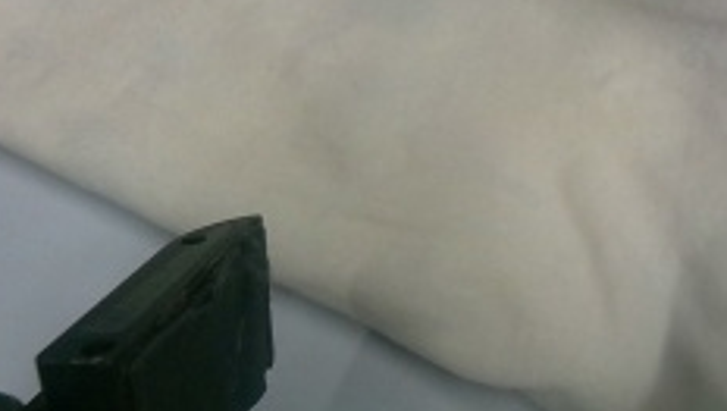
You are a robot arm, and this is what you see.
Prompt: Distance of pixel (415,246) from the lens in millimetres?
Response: 120 mm

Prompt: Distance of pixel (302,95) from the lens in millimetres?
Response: 138 mm

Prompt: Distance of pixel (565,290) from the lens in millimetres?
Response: 111 mm

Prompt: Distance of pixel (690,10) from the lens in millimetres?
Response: 134 mm

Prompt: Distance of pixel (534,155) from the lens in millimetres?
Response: 125 mm

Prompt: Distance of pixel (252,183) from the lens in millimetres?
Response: 132 mm

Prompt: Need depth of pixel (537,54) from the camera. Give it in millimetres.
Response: 136 mm

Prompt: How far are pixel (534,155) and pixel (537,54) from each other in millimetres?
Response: 24 mm

